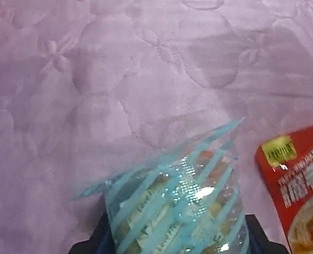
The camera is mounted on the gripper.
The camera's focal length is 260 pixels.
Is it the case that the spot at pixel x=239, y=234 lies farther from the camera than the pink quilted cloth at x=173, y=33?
No.
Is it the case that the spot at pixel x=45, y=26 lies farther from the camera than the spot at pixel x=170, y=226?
Yes.
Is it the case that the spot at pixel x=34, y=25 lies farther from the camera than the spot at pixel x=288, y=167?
Yes.
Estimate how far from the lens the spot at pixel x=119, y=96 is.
15.3 cm.
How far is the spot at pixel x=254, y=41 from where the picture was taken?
17.6 cm.
